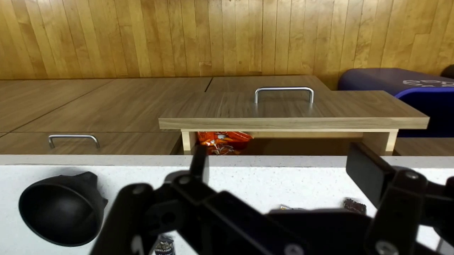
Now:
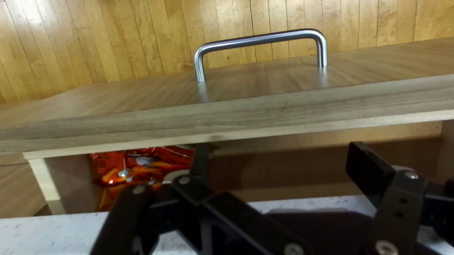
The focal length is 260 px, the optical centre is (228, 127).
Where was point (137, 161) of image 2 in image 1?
[218, 136]
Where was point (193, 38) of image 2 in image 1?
[214, 44]
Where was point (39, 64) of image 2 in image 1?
[82, 50]
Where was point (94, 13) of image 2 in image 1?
[136, 14]
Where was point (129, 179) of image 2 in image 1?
[215, 144]
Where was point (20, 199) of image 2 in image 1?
[155, 150]
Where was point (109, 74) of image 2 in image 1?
[142, 64]
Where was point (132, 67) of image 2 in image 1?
[162, 61]
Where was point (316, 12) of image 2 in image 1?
[312, 36]
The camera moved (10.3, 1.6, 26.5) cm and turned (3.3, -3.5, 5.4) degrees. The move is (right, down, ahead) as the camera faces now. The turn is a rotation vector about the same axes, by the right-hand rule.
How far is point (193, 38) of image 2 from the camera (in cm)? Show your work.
Match in image 1: (214, 44)
Lens distortion: small
With the camera's turn undone = (214, 44) rotated by (-3.3, 3.5, -5.4) degrees = (223, 61)
Shift in x = 223 − 193 = 30 px
Pixels from centre = 223 − 228 = -5 px
Depth = (focal length × move right − pixels from centre × move ahead) ÷ shift = (260 × 10.3 − (-5) × 26.5) ÷ 30 = (2678 − (-132.5)) ÷ 30 = 2810.5 ÷ 30 = 93.7 cm
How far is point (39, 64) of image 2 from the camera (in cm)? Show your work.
Match in image 1: (82, 50)
Lens distortion: small
With the camera's turn undone = (82, 50) rotated by (-3.3, 3.5, -5.4) degrees = (98, 81)
Shift in x = 98 − 39 = 59 px
Pixels from centre = 98 − 228 = -130 px
Depth = (focal length × move right − pixels from centre × move ahead) ÷ shift = (260 × 10.3 − (-130) × 26.5) ÷ 59 = (2678 − (-3445)) ÷ 59 = 6123 ÷ 59 = 103.8 cm
